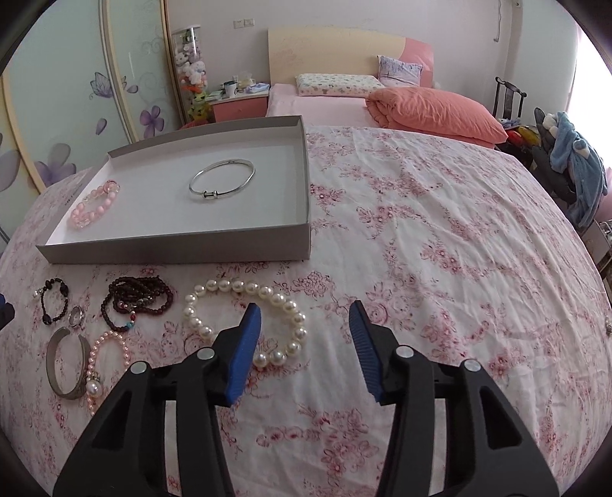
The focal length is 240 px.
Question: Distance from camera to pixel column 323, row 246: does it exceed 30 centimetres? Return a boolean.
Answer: False

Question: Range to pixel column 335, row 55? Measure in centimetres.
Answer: It's roughly 146.2 centimetres from the lens.

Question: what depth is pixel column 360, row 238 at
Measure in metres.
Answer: Estimated at 0.177 metres.

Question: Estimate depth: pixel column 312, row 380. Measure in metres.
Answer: Roughly 0.112 metres.

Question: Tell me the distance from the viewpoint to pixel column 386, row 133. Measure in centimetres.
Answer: 31.1 centimetres, roughly.

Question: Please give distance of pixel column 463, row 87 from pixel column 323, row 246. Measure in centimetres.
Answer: Roughly 278.6 centimetres.

